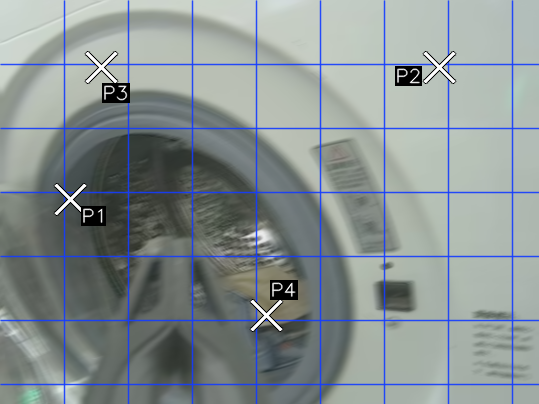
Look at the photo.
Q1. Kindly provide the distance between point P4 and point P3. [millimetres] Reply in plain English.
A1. Best guess: 280 millimeters.

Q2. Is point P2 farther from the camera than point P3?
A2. No

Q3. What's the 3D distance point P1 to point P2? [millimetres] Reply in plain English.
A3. 332 millimeters or so.

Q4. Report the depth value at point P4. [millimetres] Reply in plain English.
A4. Depth: 481 millimeters.

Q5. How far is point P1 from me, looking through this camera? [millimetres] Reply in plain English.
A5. Estimated at 440 millimeters.

